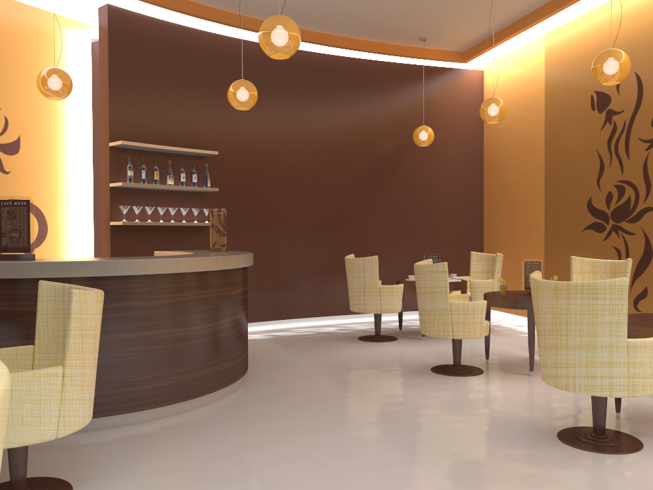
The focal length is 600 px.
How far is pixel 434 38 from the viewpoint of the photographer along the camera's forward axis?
8437 mm

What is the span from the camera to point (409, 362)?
231 inches

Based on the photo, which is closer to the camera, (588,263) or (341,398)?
(341,398)

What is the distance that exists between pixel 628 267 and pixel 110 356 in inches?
186

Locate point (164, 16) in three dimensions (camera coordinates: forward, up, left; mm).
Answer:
(7216, 2734, 1943)

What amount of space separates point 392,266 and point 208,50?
12.9ft

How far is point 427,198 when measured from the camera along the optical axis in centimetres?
908

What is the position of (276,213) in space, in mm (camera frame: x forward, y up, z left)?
(8117, 421, 672)

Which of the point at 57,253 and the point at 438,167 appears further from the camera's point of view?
the point at 438,167

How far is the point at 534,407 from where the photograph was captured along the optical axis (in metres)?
4.33

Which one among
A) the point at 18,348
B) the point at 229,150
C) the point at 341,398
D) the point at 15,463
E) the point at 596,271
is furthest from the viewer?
the point at 229,150

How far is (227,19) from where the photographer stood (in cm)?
739

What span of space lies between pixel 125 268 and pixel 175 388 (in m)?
0.92

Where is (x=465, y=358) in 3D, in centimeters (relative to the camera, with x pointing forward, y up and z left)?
(604, -115, -140)

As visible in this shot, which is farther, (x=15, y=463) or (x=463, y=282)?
(x=463, y=282)

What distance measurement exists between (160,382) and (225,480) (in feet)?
3.98

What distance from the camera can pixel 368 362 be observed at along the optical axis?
588 cm

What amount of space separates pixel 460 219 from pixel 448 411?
5.40m

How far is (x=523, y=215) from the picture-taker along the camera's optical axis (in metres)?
8.37

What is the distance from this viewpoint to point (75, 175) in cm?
713

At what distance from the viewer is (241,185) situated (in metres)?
7.83

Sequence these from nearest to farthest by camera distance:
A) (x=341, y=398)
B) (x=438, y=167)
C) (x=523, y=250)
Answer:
(x=341, y=398)
(x=523, y=250)
(x=438, y=167)

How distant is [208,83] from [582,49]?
15.0 ft
